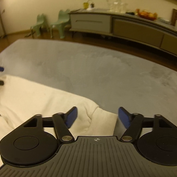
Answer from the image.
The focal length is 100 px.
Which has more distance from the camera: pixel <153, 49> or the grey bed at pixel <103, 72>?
pixel <153, 49>
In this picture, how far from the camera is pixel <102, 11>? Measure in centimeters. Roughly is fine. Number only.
99
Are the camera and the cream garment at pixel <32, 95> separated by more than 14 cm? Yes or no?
Yes.
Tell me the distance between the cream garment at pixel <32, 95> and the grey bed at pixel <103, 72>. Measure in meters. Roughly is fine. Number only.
0.19
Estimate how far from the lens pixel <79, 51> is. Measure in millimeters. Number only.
334
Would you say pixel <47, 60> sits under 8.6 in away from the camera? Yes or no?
No.
